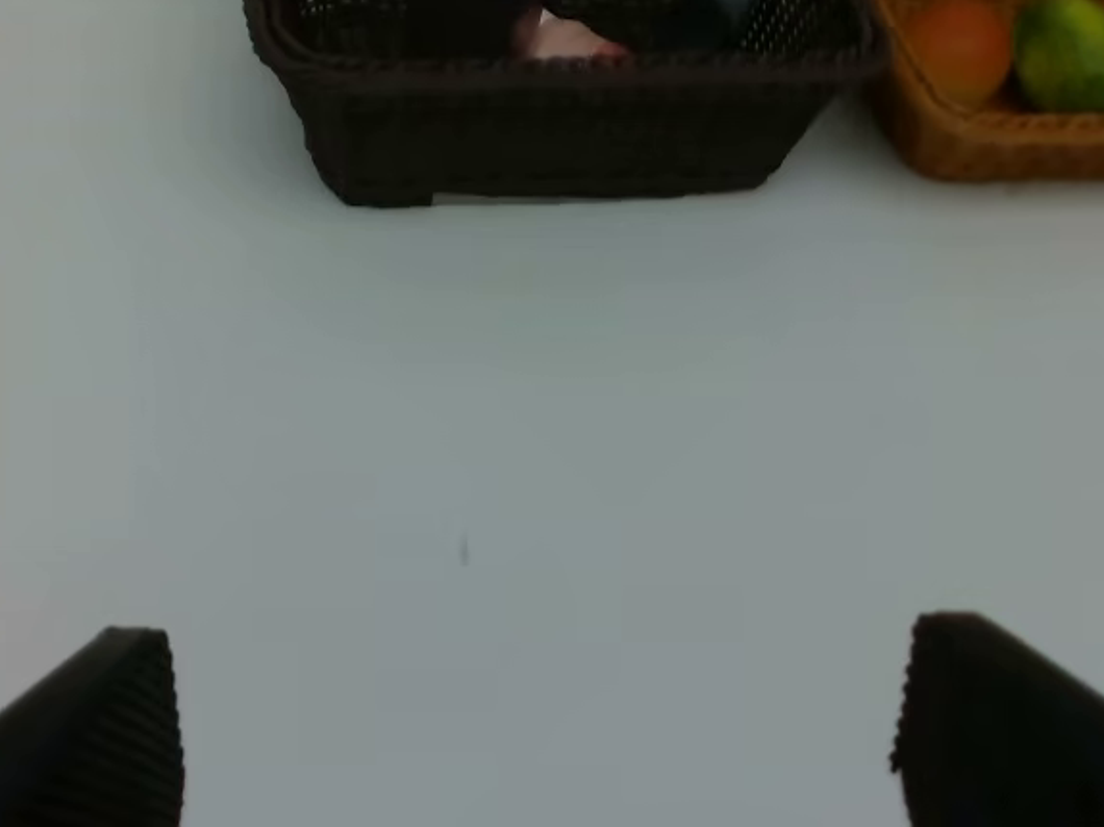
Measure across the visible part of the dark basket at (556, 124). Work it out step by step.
Actual size ≈ 29.0 cm
Edges: (256, 55), (883, 55)
Apparent size = 883 − 256 = 627 px
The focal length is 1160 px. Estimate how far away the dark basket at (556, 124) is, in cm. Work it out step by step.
Depth = focal length × actual size ÷ apparent size = 1160 × 29.0 ÷ 627 = 53.7 cm
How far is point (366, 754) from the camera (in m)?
0.413
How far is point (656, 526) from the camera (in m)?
0.494
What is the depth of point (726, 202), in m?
0.640
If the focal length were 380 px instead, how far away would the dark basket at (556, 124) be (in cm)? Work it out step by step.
Depth = focal length × actual size ÷ apparent size = 380 × 29.0 ÷ 627 = 17.6 cm
